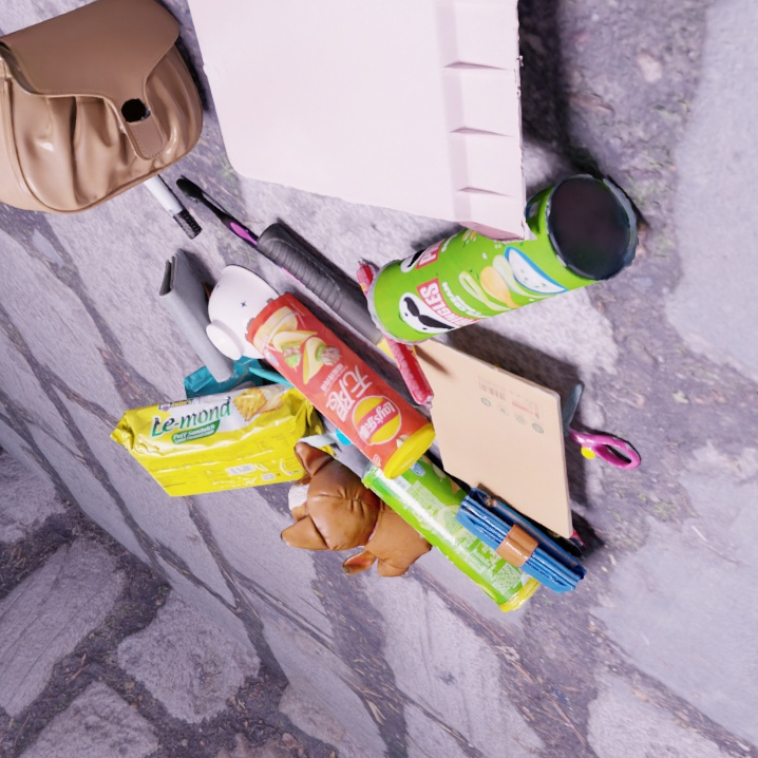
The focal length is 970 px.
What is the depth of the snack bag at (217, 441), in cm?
119.3
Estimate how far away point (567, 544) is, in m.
0.94
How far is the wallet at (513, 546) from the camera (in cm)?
95.2
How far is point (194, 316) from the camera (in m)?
1.11
